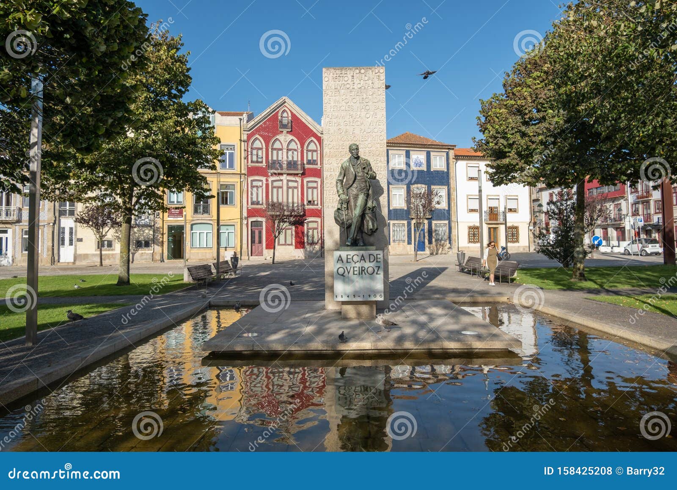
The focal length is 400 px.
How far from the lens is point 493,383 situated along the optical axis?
5.29m

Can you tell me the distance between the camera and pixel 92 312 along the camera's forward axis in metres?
10.4

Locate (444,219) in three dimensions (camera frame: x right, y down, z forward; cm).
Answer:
(1238, -300, 4619)

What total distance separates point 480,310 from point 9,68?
11197mm

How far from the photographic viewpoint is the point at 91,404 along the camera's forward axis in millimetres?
4746

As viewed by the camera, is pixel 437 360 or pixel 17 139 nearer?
pixel 437 360

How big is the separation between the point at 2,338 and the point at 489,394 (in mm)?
8661

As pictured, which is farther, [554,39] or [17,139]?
[554,39]

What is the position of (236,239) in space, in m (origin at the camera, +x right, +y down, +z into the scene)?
(-10.34, -0.56, 40.19)

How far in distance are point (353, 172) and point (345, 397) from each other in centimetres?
563

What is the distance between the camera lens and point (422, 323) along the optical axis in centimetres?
826

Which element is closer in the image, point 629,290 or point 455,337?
point 455,337

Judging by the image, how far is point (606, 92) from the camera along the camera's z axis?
1056 centimetres

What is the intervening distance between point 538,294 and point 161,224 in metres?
35.0

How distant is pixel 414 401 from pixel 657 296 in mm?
10821

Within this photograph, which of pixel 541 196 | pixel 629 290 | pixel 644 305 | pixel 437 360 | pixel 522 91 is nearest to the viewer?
pixel 437 360

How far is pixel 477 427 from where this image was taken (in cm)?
404

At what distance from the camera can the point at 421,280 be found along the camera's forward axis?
18.5 m

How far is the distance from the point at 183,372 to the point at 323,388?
7.32 ft

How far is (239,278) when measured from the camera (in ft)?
70.2

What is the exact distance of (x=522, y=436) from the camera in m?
3.85

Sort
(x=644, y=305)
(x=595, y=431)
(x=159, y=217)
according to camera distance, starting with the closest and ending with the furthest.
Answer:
(x=595, y=431), (x=644, y=305), (x=159, y=217)

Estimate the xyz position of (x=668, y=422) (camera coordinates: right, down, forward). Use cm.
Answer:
(339, 182, 408)
